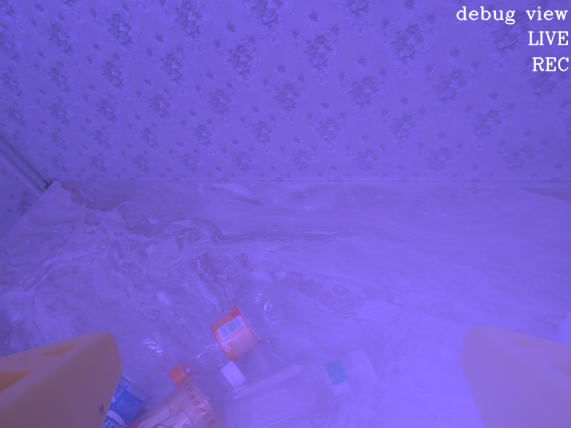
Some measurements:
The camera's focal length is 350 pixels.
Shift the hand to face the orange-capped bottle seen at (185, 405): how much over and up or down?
Left: 4.2 in and down: 10.4 in
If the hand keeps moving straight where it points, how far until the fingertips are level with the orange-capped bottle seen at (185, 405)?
6.9 in
